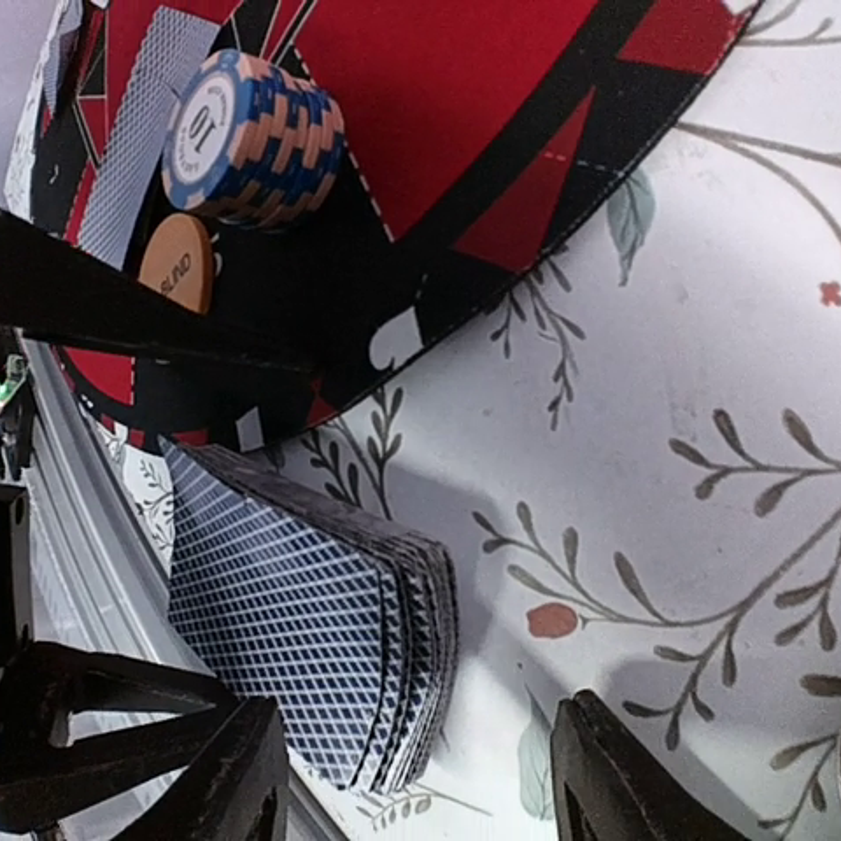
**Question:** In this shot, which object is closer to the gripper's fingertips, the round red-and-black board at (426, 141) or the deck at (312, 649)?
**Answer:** the deck

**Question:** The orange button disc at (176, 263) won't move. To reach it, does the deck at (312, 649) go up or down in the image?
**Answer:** up

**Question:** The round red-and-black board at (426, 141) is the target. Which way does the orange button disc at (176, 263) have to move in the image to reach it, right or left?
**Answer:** right

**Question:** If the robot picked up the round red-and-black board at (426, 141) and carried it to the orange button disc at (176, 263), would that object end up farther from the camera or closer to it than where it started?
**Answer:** farther

